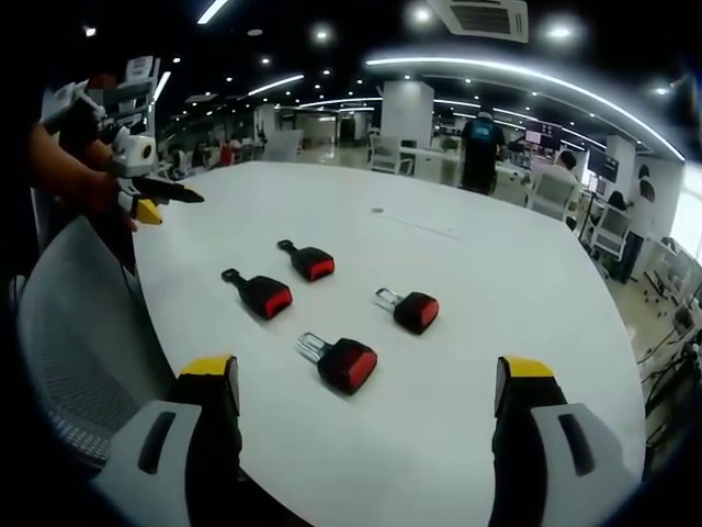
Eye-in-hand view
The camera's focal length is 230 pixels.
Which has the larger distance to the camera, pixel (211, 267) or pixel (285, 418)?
pixel (211, 267)
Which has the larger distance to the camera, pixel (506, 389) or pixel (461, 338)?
pixel (461, 338)
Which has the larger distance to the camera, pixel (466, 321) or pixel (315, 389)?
pixel (466, 321)
